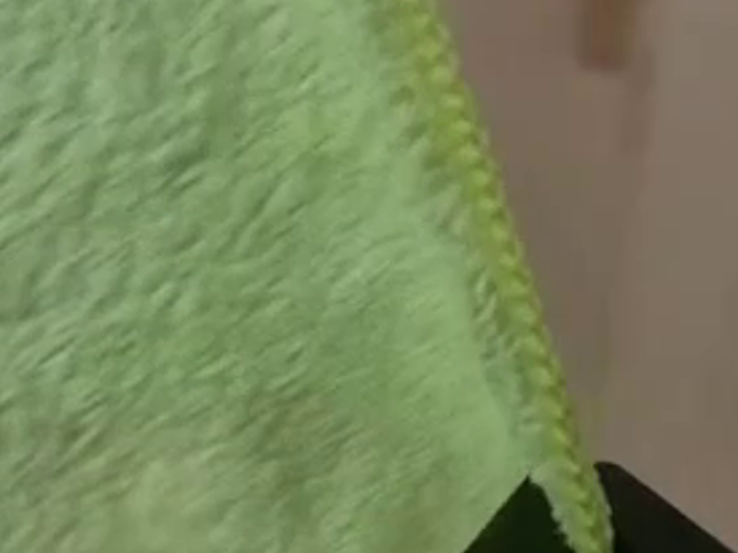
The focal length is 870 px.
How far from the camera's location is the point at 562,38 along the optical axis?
7.55 inches

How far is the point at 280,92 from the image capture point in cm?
16.5

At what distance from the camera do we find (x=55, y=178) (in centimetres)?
16.5

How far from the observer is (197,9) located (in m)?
0.167

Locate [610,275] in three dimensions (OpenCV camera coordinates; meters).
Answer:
(0.054, 0.000, 0.189)

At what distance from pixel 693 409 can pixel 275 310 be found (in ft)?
0.318

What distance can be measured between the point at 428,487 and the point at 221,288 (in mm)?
52

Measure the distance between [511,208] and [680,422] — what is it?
6.2cm

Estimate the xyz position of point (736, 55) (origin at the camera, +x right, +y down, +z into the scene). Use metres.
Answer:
(0.086, -0.052, 0.197)

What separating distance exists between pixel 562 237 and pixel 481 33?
47mm

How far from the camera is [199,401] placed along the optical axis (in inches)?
6.42

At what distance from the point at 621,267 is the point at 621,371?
0.023m

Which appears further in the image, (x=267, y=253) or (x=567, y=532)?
(x=267, y=253)

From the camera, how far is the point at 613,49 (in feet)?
0.634

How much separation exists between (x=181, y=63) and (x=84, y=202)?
0.030 meters

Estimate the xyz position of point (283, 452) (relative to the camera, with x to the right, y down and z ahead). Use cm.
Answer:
(-1.5, 3.2, 16.2)

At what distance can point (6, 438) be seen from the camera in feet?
0.534

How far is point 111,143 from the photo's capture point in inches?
6.52

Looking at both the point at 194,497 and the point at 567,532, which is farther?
the point at 194,497

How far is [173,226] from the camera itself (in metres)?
0.165

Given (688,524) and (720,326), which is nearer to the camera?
(688,524)
